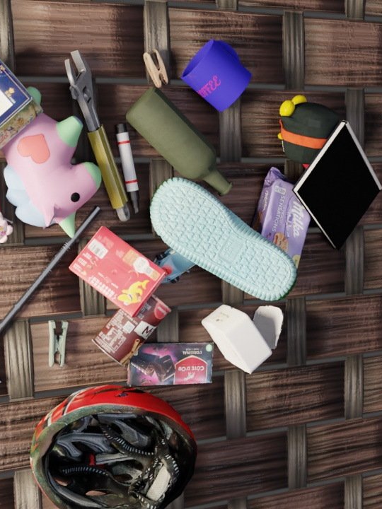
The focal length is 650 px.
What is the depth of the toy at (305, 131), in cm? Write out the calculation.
Edges: (325, 106), (288, 159)
Real span ≈ 11.2 cm
Span in the image = sqrt((325 - 288)^2 + (159 - 106)^2) = 65 px
Depth = focal length * real span / span in the image = 650 * 11.2 / 65 = 112.0 cm
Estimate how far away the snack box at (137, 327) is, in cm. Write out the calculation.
Edges: (154, 295), (106, 355)
Real span ≈ 12.5 cm
Span in the image = sqrt((154 - 106)^2 + (355 - 295)^2) = 77 px
Depth = focal length * real span / span in the image = 650 * 12.5 / 77 = 105.5 cm
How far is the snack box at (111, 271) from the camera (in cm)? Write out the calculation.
Edges: (85, 245), (151, 295)
Real span ≈ 13.2 cm
Span in the image = sqrt((151 - 85)^2 + (295 - 245)^2) = 83 px
Depth = focal length * real span / span in the image = 650 * 13.2 / 83 = 103.4 cm
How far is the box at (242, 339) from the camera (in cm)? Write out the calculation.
Edges: (201, 323), (282, 322)
Real span ≈ 14.0 cm
Span in the image = sqrt((282 - 201)^2 + (323 - 322)^2) = 81 px
Depth = focal length * real span / span in the image = 650 * 14.0 / 81 = 112.3 cm
